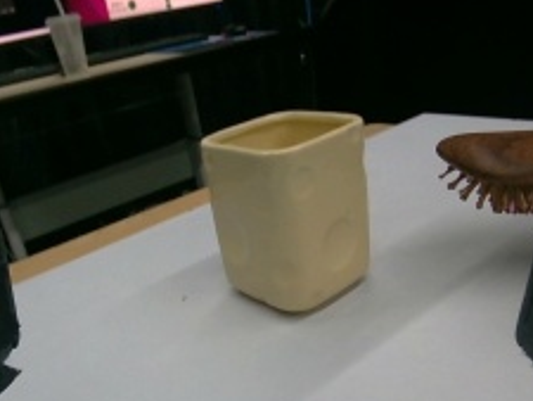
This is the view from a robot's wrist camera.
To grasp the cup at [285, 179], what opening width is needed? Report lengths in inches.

3.9 inches.

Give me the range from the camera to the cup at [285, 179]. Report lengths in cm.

28.4 centimeters.

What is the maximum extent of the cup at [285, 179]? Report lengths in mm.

139 millimeters.

